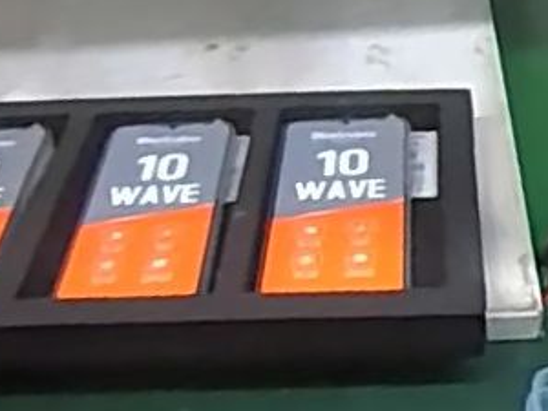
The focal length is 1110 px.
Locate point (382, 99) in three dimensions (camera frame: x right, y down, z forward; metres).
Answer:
(0.069, -0.067, 0.704)

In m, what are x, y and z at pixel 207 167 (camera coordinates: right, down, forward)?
(-0.039, -0.023, 0.668)

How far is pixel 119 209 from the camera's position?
64.3 cm

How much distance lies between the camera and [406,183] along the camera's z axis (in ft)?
2.108

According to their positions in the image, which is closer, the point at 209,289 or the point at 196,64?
the point at 209,289

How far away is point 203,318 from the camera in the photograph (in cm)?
54.7

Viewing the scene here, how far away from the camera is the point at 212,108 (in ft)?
2.340

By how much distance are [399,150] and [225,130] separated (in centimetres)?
11.0

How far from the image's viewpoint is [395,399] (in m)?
0.554

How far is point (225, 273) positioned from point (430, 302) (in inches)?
4.30

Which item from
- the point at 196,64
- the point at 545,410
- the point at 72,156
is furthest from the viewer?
the point at 196,64

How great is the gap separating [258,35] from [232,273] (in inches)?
12.68

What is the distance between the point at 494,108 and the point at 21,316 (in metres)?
0.353

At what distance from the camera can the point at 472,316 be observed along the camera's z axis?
529 millimetres

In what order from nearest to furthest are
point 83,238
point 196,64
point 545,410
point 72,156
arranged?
point 545,410
point 83,238
point 72,156
point 196,64

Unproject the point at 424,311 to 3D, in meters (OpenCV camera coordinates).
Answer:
(0.073, 0.052, 0.534)

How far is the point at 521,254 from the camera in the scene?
0.598 m

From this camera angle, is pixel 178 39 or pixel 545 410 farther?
pixel 178 39

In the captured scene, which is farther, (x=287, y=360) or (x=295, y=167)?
(x=295, y=167)

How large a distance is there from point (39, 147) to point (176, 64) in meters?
0.154

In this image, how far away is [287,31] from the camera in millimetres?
850

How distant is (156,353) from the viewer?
1.825 ft
